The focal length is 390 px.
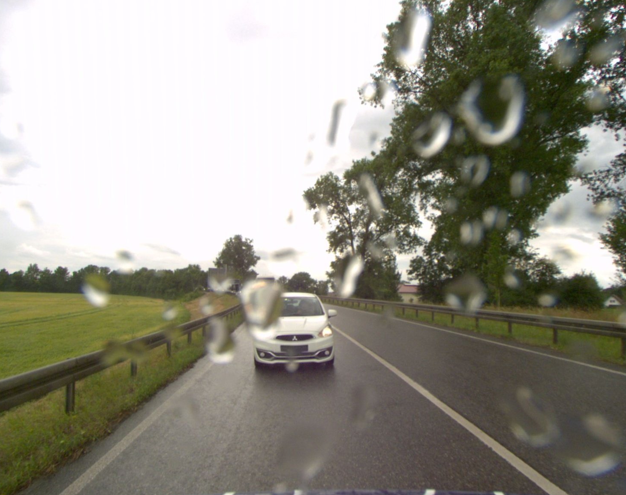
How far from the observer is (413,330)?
47.5 feet

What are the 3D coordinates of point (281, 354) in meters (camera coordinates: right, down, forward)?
(-0.58, 1.97, 6.97)

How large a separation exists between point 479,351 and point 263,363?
5.77 metres

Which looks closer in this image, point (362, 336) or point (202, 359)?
point (202, 359)

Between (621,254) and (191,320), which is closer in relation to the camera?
(621,254)

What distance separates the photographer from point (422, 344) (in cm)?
1132

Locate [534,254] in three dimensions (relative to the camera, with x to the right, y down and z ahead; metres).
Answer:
(27.20, 1.04, 49.40)

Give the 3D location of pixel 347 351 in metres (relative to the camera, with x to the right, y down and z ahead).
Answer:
(0.90, 2.78, 10.23)

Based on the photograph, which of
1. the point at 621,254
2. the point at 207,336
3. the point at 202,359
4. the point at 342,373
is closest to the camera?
the point at 342,373

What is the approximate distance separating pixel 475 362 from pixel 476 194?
91.6 feet

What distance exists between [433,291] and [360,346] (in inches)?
2121

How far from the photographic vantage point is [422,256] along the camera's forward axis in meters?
66.8

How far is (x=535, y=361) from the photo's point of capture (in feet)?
27.3

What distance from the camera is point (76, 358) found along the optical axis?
48.3 feet

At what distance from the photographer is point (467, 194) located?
31994 millimetres

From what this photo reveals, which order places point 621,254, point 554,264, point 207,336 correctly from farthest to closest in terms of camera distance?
point 554,264
point 621,254
point 207,336

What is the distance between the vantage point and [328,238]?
61798mm

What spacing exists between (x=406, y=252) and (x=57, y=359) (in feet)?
186

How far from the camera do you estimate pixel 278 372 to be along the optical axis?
7454 millimetres

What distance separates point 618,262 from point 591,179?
78.4 ft

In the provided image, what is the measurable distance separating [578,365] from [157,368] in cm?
865

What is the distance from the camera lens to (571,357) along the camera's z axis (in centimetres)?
862

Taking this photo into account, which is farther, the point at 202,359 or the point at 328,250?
the point at 328,250
